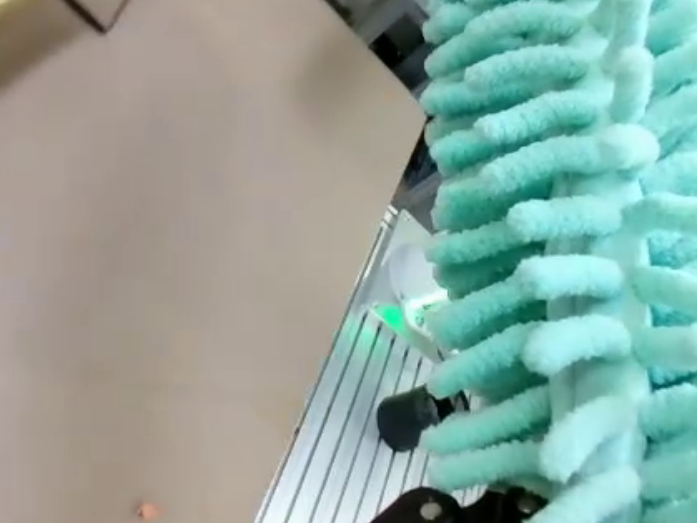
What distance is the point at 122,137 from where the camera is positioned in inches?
22.17

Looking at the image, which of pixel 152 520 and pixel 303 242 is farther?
pixel 303 242

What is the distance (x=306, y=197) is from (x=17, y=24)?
1.253 ft

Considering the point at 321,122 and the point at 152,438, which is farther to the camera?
the point at 321,122

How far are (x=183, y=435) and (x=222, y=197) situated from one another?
0.826 ft

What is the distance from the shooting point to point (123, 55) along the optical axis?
1.896 ft

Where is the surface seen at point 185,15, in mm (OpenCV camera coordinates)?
(-189, -283, 639)

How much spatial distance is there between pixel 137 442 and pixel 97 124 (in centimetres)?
30.5

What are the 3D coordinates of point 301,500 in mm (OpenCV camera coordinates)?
(-55, 274, 652)

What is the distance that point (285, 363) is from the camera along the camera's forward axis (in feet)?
2.02

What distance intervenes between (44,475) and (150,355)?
15.5cm

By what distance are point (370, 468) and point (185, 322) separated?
0.34 meters

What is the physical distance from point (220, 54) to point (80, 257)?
29.6 centimetres

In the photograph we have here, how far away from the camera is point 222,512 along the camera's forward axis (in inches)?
19.13

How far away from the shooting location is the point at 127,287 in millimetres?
525

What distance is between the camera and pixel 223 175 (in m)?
0.63

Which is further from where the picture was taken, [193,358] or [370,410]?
[370,410]

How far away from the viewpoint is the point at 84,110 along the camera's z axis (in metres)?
0.54

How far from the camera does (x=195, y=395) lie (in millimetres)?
533

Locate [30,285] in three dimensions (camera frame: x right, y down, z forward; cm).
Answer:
(-26.8, 1.9, 45.8)

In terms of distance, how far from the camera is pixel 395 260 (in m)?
0.89

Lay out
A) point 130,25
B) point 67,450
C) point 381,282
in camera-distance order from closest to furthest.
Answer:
point 67,450, point 130,25, point 381,282

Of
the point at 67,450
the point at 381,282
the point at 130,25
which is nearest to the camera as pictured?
the point at 67,450
